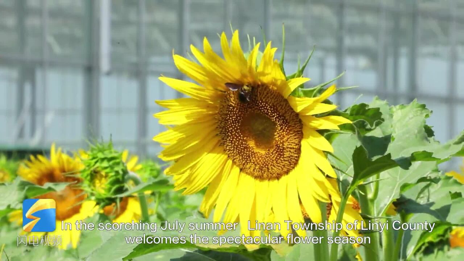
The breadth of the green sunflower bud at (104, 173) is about 7.8 cm.
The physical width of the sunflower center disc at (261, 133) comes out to 7.7 cm.
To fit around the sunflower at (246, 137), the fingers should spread 18.1 cm.
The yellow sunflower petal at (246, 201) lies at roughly 99.1 cm from the camera.
